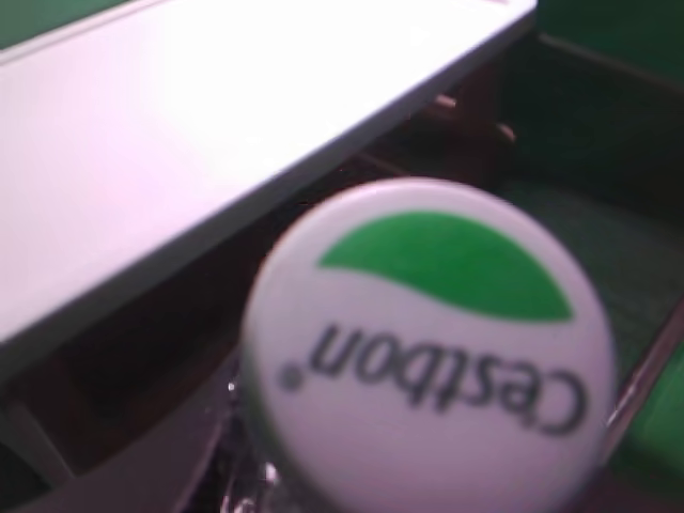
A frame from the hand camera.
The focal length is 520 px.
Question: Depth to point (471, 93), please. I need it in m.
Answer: ~0.370 meters

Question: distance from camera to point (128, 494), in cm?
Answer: ~6.3 centimeters

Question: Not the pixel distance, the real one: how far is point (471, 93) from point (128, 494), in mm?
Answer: ~354 millimeters

